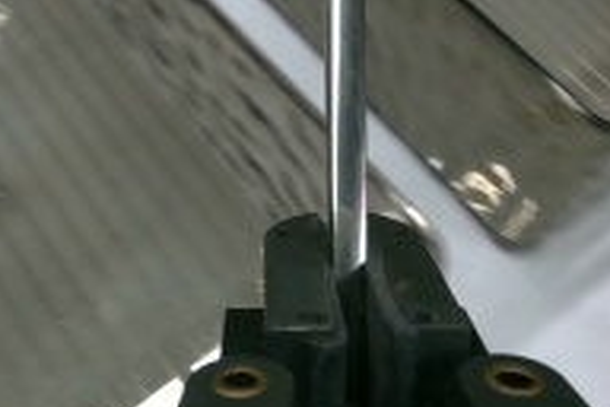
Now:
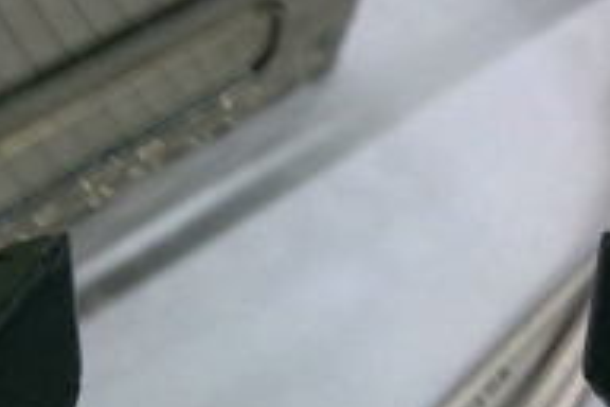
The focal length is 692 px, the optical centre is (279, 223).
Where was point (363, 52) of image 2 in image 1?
hidden
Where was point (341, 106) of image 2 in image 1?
hidden
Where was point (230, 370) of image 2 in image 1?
out of view
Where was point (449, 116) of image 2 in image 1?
hidden
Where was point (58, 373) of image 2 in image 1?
on the gripper
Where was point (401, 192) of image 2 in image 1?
out of view
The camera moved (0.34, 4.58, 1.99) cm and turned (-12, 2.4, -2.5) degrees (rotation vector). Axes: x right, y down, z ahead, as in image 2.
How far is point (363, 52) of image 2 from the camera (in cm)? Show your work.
Match in image 1: hidden, so can't triangulate
Depth ≈ 21.3 cm
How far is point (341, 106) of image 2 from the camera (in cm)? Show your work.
Match in image 1: hidden, so can't triangulate
Depth ≈ 20.7 cm
